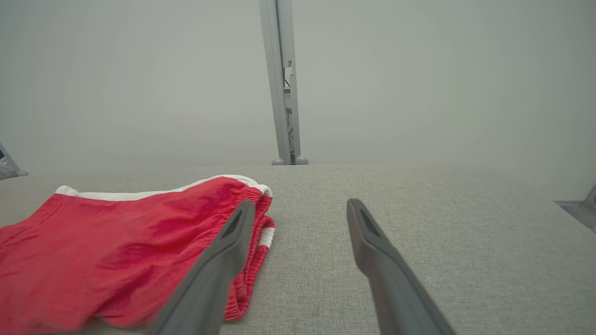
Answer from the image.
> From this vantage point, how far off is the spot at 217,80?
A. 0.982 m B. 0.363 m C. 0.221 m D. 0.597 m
D
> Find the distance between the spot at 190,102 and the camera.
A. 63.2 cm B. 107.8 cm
A
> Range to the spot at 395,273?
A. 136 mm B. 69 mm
B
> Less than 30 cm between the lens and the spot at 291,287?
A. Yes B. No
A
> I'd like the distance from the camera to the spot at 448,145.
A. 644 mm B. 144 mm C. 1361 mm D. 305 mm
A
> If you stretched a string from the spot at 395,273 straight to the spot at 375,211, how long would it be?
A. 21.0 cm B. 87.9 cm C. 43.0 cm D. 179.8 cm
A
